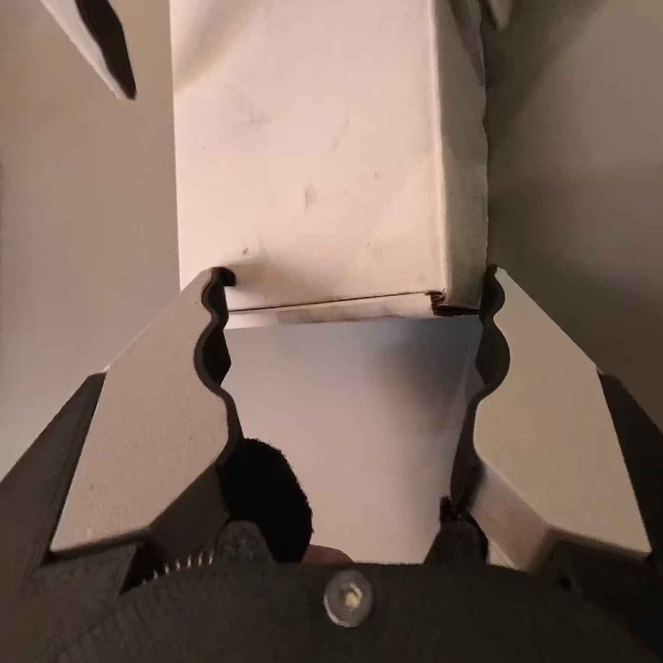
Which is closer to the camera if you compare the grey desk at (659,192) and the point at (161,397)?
the point at (161,397)

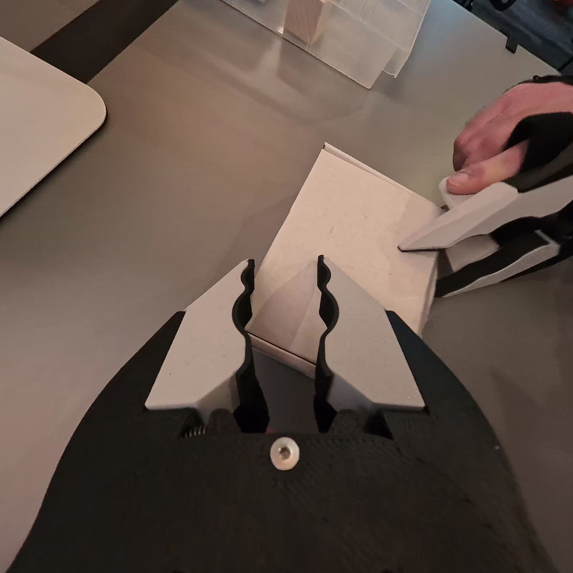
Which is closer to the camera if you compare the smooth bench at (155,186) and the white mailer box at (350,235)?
the white mailer box

